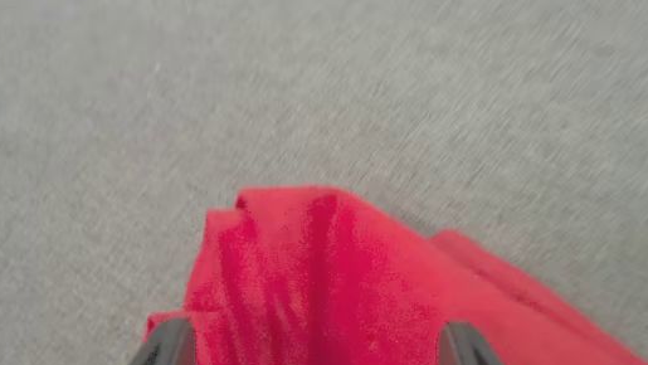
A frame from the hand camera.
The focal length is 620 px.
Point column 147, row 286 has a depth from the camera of 0.197 metres.
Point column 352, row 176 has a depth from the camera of 0.199 metres.
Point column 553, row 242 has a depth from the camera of 0.172 metres.
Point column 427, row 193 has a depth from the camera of 0.190 metres.
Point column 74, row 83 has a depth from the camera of 0.260 metres.
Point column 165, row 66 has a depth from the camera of 0.251 metres.
